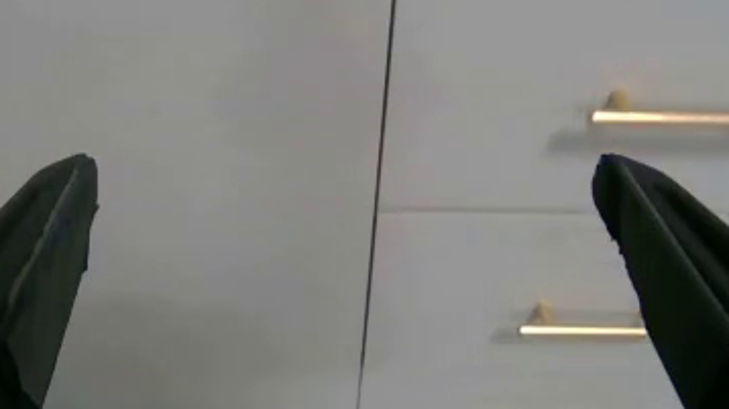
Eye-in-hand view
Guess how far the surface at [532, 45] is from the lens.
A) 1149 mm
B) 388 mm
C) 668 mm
B) 388 mm
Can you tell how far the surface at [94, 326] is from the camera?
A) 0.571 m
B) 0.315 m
A) 0.571 m
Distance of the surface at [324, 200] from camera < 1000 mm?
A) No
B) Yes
B) Yes
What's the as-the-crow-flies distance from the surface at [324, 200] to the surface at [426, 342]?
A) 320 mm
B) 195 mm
B) 195 mm
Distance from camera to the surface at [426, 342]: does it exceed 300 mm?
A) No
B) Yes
B) Yes
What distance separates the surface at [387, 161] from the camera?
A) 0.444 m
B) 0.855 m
A) 0.444 m
